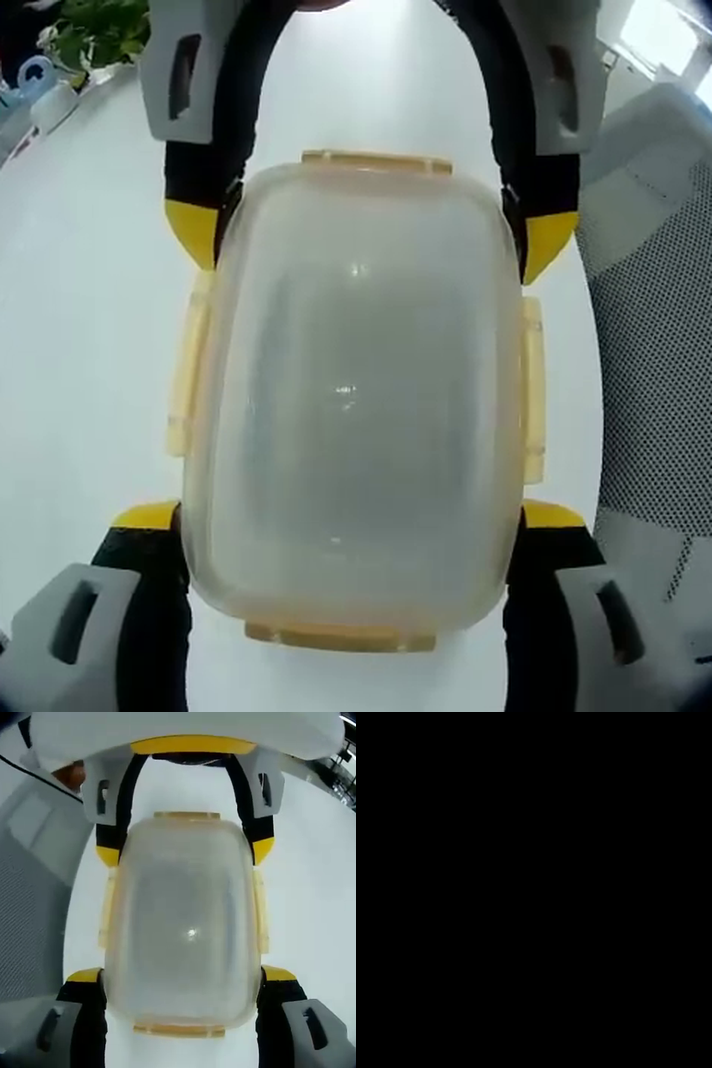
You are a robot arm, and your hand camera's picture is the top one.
Prompt: Let me know whether point 180,193 is farther from the camera than 40 mm. Return a boolean.
Response: true

Prompt: Can you tell me which is farther away, point 190,227 or point 391,107?
Response: point 391,107

Prompt: What distance is point 574,438 from the camera at?
Response: 155 mm

Prompt: From where this photo was taken, how far away is point 159,323?
Response: 170 mm

Prompt: If you measured straight from point 598,408 to point 114,445 with a ruler, what would you get?
Response: 315 mm

Prompt: Say the depth of point 114,445.
Response: 152 mm

Prompt: Tell me the distance from the camera to point 598,408.
Response: 159 mm

Prompt: How much distance lies between point 180,193 and point 159,323, point to point?
Response: 108 mm

